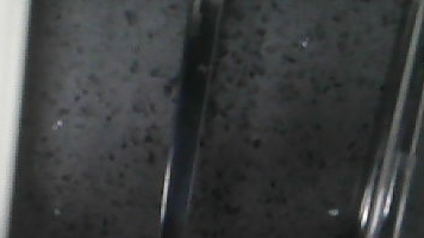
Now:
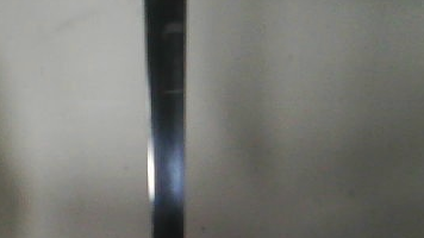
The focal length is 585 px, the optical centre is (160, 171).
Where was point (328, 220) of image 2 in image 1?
out of view
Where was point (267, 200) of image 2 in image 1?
out of view
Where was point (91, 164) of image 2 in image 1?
out of view
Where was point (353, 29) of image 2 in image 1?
out of view
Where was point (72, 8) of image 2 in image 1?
out of view
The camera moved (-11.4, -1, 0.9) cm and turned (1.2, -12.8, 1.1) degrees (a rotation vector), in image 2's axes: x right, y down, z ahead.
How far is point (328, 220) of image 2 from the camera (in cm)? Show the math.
Match in image 1: out of view, so can't triangulate
Estimated depth ≈ 14.9 cm
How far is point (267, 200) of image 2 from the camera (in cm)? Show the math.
Match in image 1: out of view, so can't triangulate
Estimated depth ≈ 15.0 cm
